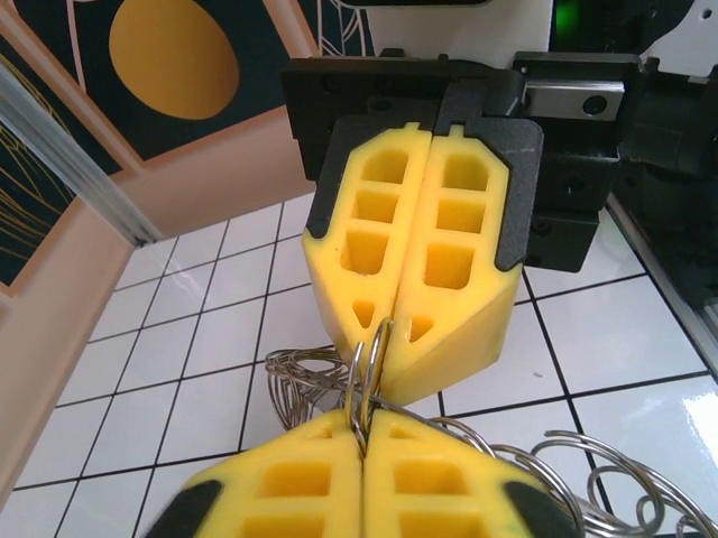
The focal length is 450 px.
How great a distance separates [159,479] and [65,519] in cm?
11.1

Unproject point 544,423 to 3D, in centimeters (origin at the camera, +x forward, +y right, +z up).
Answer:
(34.0, 14.5, -11.7)

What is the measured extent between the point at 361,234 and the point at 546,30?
0.263 ft

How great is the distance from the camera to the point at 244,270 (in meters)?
0.614

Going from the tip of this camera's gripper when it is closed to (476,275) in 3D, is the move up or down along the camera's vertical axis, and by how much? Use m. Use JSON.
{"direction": "up", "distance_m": 0.033}

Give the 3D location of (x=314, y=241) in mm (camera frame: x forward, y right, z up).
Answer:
(105, -10, 7)

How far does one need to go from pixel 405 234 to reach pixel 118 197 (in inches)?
31.98

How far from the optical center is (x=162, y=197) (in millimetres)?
794

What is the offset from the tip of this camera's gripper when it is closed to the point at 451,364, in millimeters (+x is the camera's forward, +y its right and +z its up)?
(6, 20, 13)

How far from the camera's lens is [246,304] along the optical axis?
564 millimetres

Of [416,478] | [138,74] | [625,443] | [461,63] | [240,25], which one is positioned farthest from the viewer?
[138,74]

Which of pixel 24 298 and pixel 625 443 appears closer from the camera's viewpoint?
pixel 625 443

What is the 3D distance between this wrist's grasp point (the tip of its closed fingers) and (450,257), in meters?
0.043

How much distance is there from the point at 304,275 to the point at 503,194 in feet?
1.545

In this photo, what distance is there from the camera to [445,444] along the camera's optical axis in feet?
0.247

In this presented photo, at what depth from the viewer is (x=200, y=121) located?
2.267 ft

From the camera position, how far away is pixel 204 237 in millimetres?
714

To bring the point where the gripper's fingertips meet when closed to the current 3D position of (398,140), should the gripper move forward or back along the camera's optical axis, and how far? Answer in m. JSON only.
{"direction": "forward", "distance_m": 0.018}

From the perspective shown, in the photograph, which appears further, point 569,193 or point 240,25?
point 240,25

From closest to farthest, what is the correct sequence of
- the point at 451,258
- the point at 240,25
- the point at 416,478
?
the point at 416,478 < the point at 451,258 < the point at 240,25

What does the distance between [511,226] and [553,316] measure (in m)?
0.335

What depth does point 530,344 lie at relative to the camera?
1.269 ft

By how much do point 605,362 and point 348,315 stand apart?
0.332 m

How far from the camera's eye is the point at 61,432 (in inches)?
21.03

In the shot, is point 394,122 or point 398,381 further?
point 394,122

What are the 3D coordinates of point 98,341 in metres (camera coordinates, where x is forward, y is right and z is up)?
(0.631, -0.371, -0.100)

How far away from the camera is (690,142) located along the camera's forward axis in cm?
31.4
